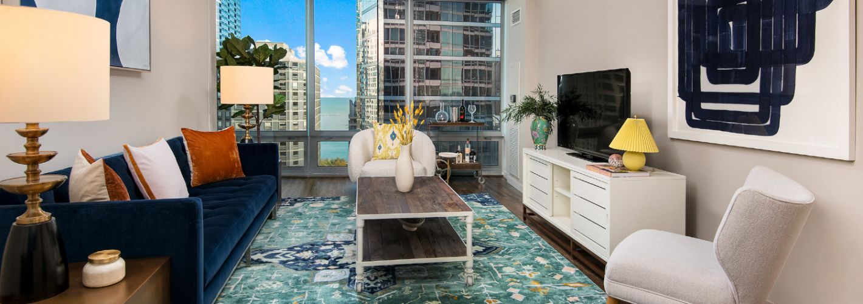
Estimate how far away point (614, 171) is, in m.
2.97
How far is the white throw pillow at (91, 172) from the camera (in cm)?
197.9
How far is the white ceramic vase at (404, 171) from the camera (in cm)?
347.3
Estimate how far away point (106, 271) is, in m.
1.64
